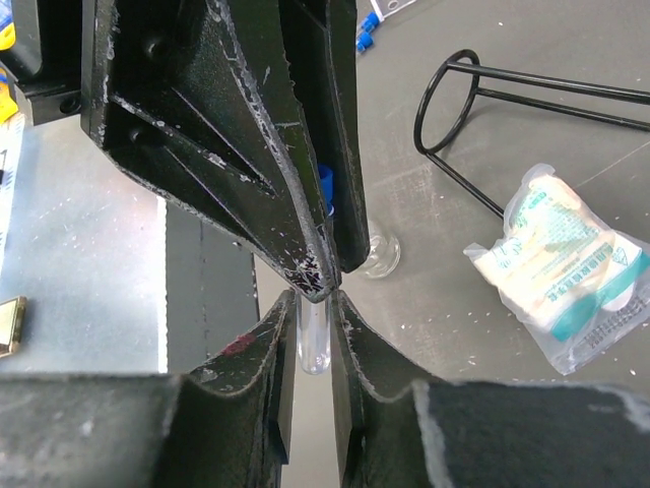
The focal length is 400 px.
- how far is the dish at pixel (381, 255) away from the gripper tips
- From the end effector fingertips to the dish at pixel (381, 255) it is 7.6 inches.
